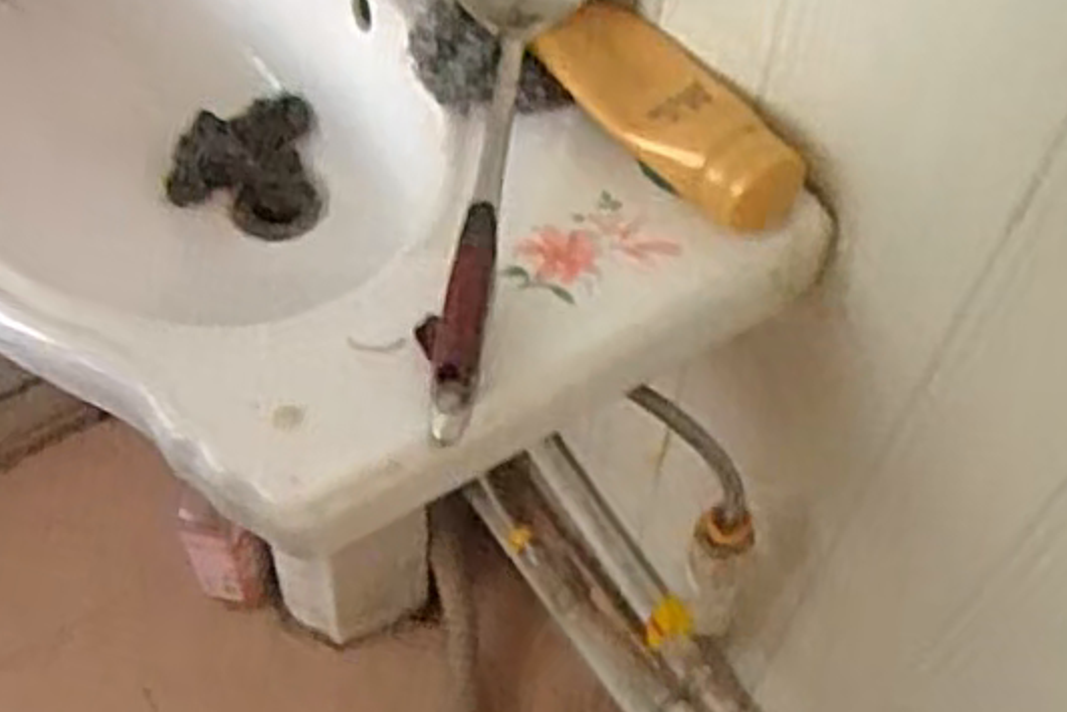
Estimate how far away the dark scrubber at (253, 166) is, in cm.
86.3
